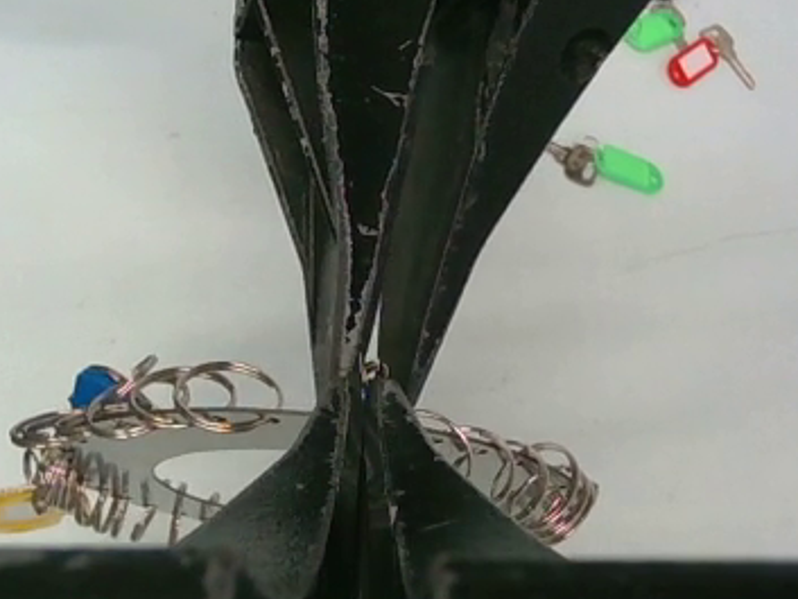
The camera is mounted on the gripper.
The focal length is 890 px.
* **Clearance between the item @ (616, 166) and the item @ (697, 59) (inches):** 2.9 in
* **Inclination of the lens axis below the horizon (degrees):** 63 degrees
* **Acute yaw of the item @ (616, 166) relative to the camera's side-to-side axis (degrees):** 14 degrees
